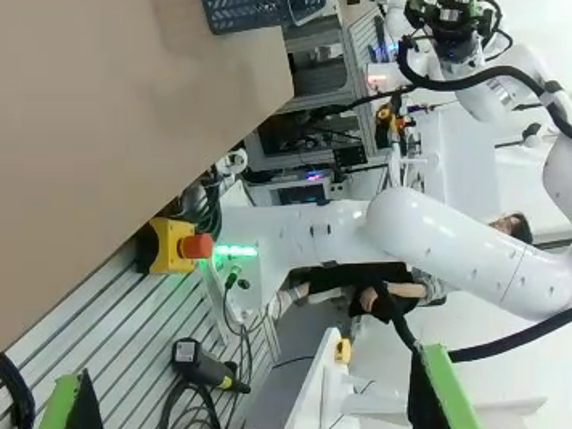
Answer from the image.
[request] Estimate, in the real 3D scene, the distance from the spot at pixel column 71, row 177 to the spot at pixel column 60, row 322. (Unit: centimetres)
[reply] about 24.1 cm
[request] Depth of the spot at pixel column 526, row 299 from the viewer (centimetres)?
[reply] about 83.9 cm
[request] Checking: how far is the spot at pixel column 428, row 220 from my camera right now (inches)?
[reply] about 34.1 in
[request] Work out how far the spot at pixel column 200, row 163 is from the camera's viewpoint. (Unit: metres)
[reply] about 0.742 m
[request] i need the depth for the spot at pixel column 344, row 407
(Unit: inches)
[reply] about 43.5 in
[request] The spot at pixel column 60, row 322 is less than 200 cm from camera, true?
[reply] yes
